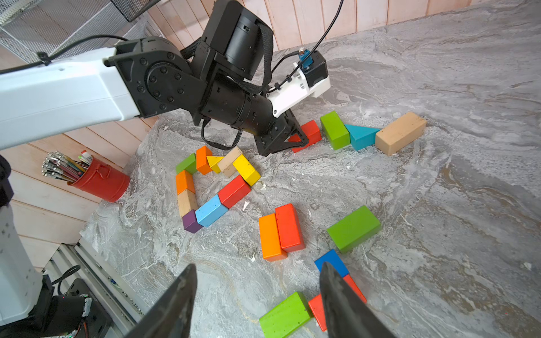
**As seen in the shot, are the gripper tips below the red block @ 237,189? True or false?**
True.

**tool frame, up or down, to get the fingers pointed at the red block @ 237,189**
For pointing at the red block @ 237,189, the required vertical shift in the gripper frame is down.

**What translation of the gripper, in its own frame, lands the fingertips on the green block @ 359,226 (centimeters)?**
Shift 12.9 centimeters right, 8.7 centimeters down and 12.7 centimeters forward.

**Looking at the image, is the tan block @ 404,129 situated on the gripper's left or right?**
right

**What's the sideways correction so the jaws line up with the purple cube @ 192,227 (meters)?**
Estimate: 0.135 meters left.

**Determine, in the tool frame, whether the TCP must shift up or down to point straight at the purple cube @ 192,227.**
For pointing at the purple cube @ 192,227, the required vertical shift in the tool frame is down.

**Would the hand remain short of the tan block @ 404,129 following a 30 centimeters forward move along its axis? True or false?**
False.

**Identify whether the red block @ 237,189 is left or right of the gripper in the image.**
The red block @ 237,189? left.

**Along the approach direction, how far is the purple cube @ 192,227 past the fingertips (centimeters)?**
Approximately 22.1 centimeters.

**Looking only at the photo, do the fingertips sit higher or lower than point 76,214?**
The fingertips are lower in the photo.

